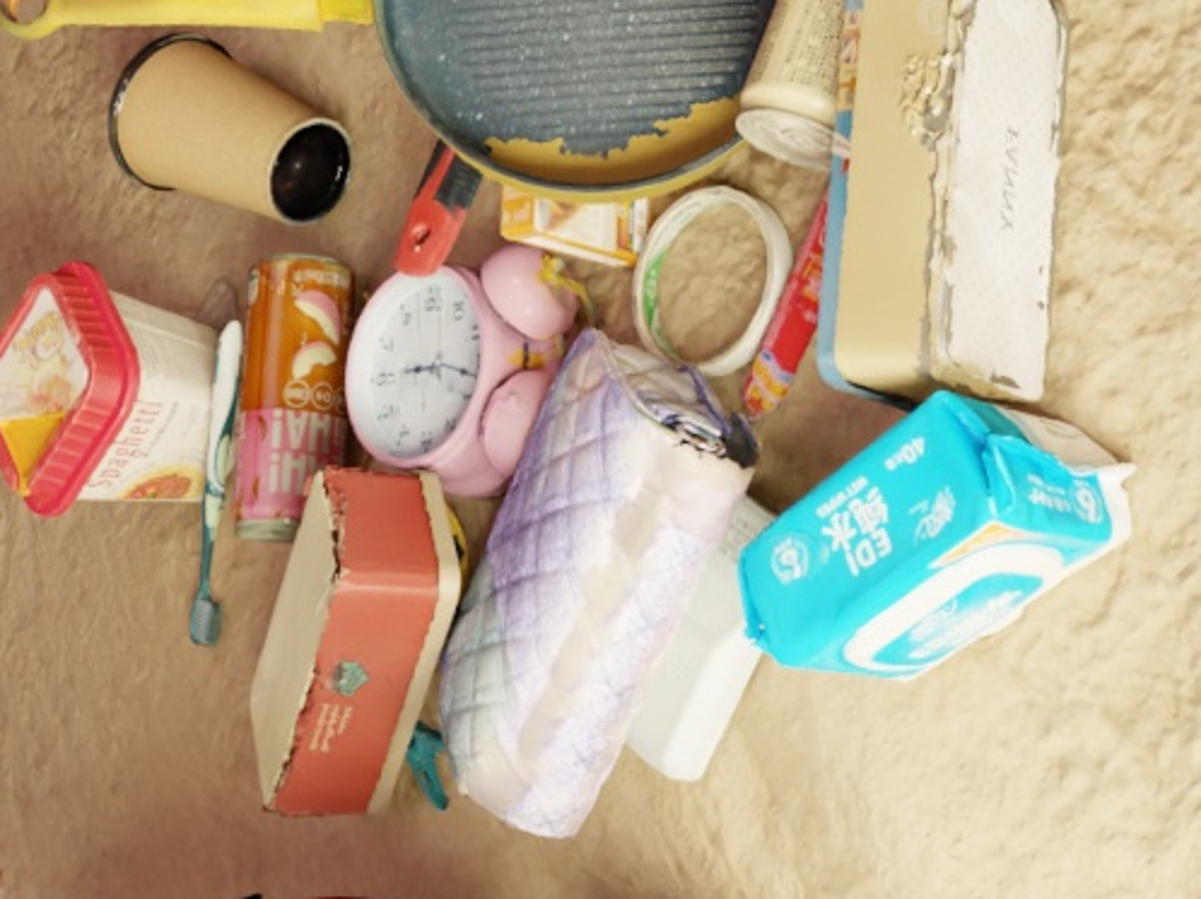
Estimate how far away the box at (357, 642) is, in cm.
104.6
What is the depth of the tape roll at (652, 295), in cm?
99.4
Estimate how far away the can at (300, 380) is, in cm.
116.7
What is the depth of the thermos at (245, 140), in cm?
123.3
